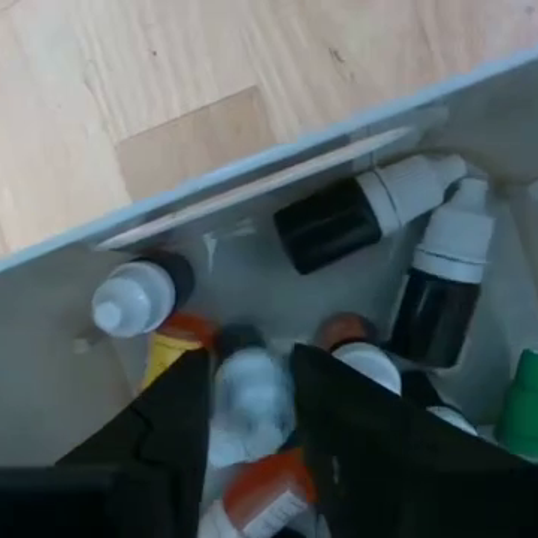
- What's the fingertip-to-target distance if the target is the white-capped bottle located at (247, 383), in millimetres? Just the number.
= 11
